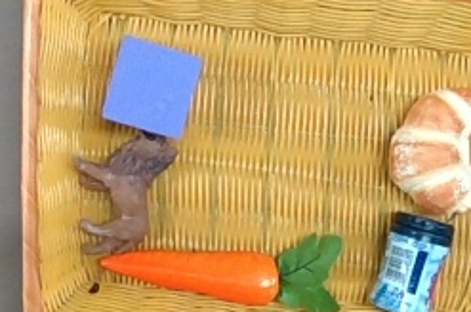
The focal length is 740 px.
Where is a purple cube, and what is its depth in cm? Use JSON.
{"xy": [153, 84], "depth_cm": 53.1}
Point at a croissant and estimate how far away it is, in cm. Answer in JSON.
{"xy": [428, 156], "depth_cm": 55.6}
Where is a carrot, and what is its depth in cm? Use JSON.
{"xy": [245, 276], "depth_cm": 58.6}
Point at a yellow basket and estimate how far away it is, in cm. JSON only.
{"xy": [317, 58], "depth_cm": 58.8}
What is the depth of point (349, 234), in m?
0.608
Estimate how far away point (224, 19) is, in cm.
57.1
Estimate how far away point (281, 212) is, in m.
0.607
